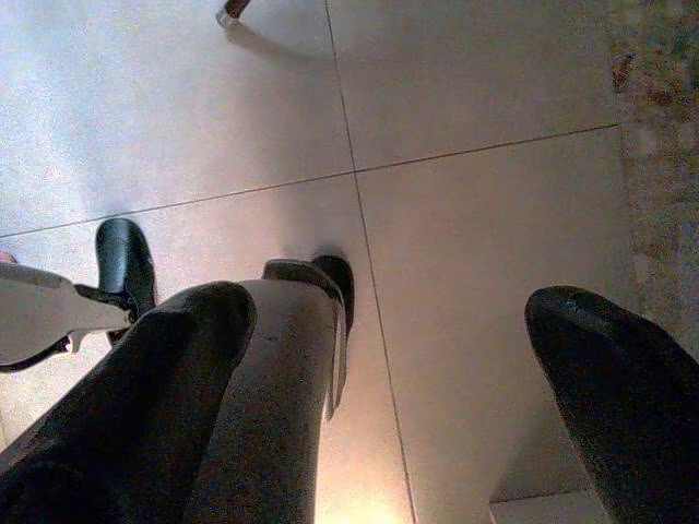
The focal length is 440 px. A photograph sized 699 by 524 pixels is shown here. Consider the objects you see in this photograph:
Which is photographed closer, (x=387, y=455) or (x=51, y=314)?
(x=51, y=314)

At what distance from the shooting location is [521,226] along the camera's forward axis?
61.1 cm

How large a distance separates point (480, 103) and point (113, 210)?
0.530m

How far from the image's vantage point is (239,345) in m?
0.098

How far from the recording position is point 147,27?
59.7cm

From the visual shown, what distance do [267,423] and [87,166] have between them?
2.090ft

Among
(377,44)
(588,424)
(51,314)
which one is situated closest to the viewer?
(588,424)

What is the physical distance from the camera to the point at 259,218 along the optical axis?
613 millimetres

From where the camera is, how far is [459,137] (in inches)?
23.65

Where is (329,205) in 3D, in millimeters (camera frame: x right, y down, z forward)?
(-26, -71, 610)

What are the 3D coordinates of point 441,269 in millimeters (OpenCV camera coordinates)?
(130, 16, 614)

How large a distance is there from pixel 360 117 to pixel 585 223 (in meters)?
0.346

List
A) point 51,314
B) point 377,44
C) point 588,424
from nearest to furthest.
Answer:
1. point 588,424
2. point 51,314
3. point 377,44

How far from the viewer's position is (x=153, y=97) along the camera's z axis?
605 millimetres

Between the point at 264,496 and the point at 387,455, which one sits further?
the point at 387,455

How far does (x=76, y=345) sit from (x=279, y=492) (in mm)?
419

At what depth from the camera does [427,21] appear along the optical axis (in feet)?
1.932

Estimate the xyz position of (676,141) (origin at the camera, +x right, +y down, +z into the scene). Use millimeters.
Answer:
(454, -160, 607)

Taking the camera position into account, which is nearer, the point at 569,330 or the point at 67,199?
the point at 569,330

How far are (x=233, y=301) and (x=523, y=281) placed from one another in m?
0.588

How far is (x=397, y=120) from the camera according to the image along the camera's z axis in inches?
23.60

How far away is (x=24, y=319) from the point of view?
1.177 ft

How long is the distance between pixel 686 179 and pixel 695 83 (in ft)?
0.426
